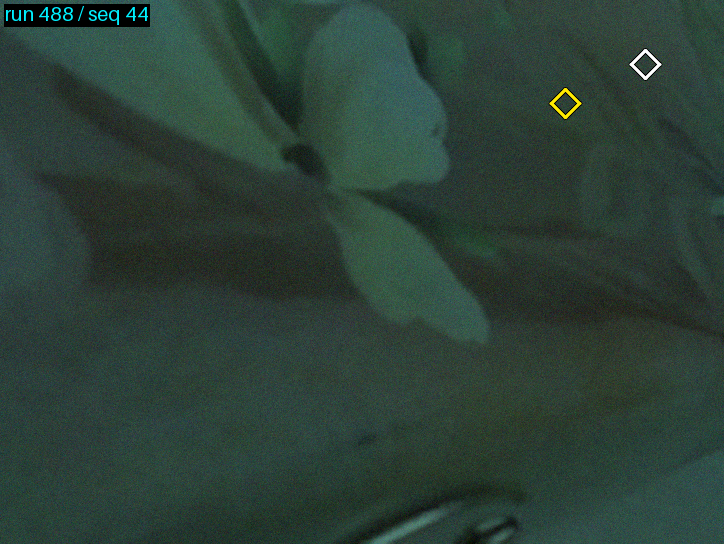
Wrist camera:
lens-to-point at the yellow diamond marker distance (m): 0.075
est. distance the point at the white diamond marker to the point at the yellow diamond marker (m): 0.017
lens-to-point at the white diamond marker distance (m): 0.089
